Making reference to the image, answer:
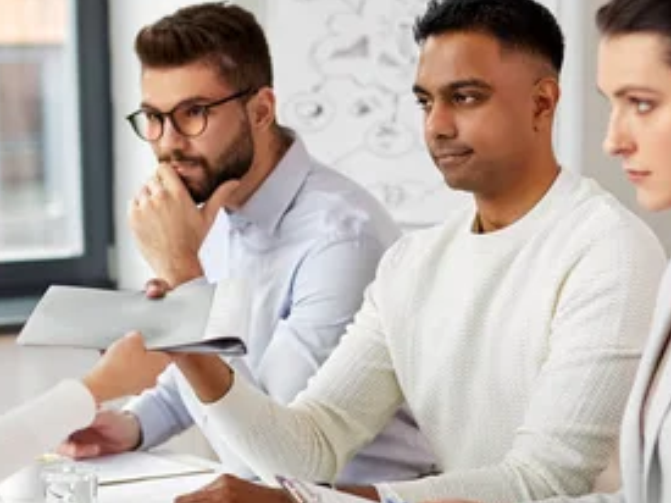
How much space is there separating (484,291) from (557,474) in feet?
1.08

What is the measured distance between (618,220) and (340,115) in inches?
83.8

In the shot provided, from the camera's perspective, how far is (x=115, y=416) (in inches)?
115

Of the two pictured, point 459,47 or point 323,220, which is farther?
point 323,220

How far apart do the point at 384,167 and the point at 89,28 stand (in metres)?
1.01

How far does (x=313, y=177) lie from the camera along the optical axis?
3.20m

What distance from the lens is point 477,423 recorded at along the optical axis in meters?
2.60

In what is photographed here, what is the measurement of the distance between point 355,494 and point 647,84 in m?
0.63

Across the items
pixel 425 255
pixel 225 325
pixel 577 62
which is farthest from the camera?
pixel 577 62

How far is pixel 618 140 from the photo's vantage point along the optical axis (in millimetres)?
1985

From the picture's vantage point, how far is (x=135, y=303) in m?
2.32

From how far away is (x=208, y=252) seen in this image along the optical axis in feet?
11.1

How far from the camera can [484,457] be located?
8.51 ft

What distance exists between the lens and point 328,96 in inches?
180

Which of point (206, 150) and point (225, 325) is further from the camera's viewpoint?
point (206, 150)

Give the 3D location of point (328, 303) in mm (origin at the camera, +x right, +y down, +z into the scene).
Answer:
(-12, 84, 3041)

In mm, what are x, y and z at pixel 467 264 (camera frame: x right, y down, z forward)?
(182, 19, 2643)

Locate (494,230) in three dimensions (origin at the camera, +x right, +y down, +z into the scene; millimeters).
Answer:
(220, -29, 2659)

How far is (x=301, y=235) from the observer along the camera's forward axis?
10.3ft

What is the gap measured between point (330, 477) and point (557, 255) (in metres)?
0.47

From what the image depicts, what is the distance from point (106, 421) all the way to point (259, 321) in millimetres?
378

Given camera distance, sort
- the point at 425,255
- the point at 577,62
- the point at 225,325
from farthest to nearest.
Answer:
the point at 577,62, the point at 425,255, the point at 225,325
